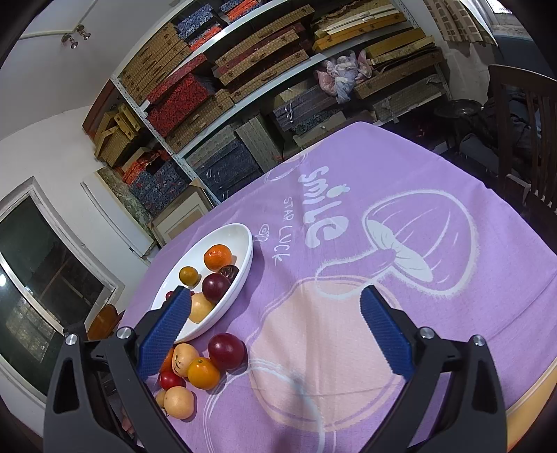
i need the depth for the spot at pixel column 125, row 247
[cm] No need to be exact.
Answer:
Looks like 138 centimetres.
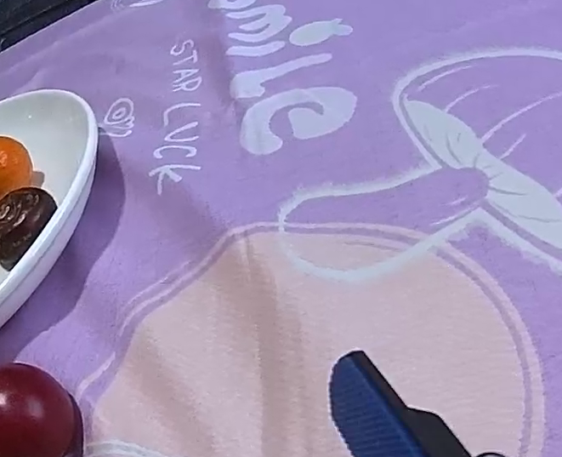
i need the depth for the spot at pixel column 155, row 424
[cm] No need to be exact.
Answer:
Looks like 17 centimetres.
